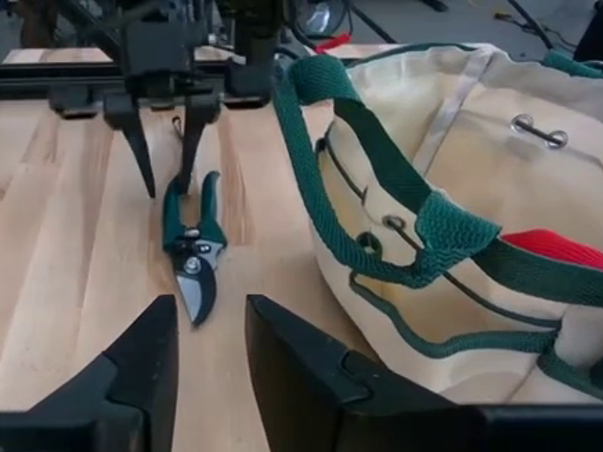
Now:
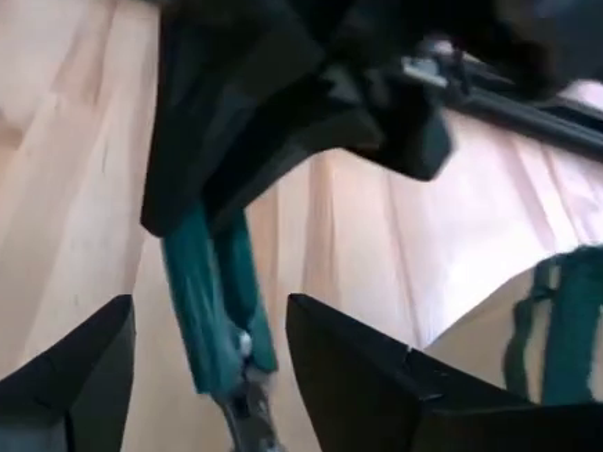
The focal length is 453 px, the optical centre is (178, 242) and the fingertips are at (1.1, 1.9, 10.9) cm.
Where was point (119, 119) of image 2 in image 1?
[71, 168]
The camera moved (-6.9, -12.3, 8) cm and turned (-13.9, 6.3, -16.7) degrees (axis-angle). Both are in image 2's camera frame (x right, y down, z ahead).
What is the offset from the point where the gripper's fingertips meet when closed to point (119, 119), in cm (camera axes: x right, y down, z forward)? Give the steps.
In image 1: (71, 168)
Lens distortion: small
Corrected for the turn = (71, 168) rotated by (13.9, -6.3, 16.7) degrees = (52, 5)
Parallax in y = 5 − 119 = -114 px
Pixels from centre = 5 − 242 = -237 px
Depth = (focal length × move down − pixels from centre × move ahead) / parallax = (453 × (-12.3) − (-237) × 8) / (-114) = (-5571.9 − (-1896)) / (-114) = -3675.9 / (-114) = 32.2 cm
Right of the camera = (x − centre x) × depth / focal length = (119 − 178) × 32.2 / 453 = -4.2 cm
Down from the camera = (y − centre y) × depth / focal length = (119 − 242) × 32.2 / 453 = -8.7 cm
From the fingertips = (right, down, depth) − fingertips = (-4.2, -8.7, 32.2) − (1.1, 1.9, 10.9) = (-5.3, -10.6, 21.3) cm
Is that point where the fingertips would close? no
